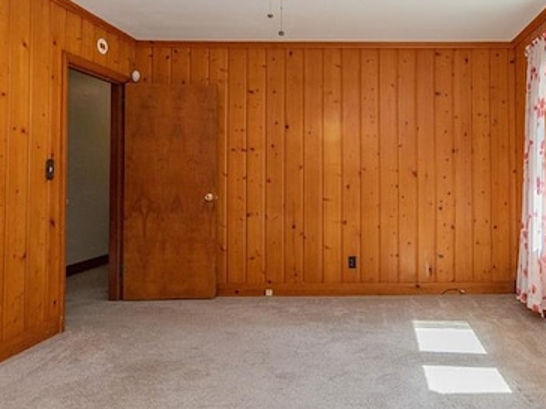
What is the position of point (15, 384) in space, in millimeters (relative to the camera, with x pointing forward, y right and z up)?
(2563, -1388, -989)

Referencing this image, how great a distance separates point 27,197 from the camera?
125 inches

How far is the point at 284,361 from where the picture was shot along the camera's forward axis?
2663 mm

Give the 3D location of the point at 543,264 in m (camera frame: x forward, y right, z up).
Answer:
(3.12, 2.14, -0.47)

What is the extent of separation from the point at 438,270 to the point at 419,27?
2.28 metres

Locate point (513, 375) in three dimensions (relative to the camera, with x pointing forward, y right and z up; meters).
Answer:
(2.27, 1.37, -0.97)

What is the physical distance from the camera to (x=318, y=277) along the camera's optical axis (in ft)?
13.8

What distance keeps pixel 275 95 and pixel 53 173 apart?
2.04m

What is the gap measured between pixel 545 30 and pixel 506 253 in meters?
2.04

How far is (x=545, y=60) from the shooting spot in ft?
9.99

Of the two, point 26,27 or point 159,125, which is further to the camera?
point 159,125

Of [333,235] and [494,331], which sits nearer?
[494,331]

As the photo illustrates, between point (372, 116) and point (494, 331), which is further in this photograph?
point (372, 116)

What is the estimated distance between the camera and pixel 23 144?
3134 millimetres

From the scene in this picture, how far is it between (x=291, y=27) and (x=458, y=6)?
1.42 metres

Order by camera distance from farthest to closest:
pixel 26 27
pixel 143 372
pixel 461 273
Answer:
1. pixel 461 273
2. pixel 26 27
3. pixel 143 372

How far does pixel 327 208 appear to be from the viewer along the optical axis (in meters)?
4.22

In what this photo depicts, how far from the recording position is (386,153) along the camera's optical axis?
4.14 meters

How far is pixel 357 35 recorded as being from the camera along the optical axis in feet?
12.9

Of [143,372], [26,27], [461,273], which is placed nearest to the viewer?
[143,372]

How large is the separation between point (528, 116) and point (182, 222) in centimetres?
322

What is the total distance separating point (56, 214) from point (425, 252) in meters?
3.19

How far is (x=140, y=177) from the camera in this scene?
13.9 ft
